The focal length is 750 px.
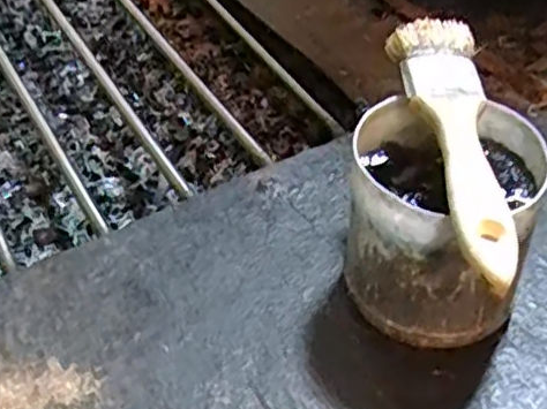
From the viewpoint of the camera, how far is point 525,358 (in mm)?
370

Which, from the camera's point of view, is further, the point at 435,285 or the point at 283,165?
the point at 283,165

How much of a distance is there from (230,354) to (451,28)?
0.654 ft

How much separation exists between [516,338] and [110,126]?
1.348ft

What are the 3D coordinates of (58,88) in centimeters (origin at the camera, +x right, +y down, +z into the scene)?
(-21.7, -11.7, 74.4)

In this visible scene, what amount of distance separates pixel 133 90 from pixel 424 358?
0.449m

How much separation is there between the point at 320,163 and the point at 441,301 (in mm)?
163

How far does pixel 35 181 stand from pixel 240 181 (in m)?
0.224

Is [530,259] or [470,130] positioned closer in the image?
[470,130]

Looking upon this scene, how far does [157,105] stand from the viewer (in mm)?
707

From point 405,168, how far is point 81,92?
0.451 meters

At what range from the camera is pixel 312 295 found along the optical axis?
40.6 cm

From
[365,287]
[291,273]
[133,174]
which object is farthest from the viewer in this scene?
[133,174]

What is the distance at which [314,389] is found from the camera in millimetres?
362

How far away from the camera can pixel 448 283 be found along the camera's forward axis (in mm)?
337

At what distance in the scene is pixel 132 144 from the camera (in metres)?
0.642

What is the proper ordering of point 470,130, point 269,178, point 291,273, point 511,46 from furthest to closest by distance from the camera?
point 511,46 > point 269,178 > point 291,273 > point 470,130

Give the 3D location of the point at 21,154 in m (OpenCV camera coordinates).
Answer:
(-0.222, -0.044, 0.647)

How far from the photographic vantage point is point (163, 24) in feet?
2.817

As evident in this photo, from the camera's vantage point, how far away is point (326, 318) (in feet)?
1.293

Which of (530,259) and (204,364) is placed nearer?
(204,364)

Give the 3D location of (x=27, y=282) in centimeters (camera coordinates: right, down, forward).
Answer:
(-14.0, 4.5, 41.7)

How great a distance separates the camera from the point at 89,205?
0.596 m
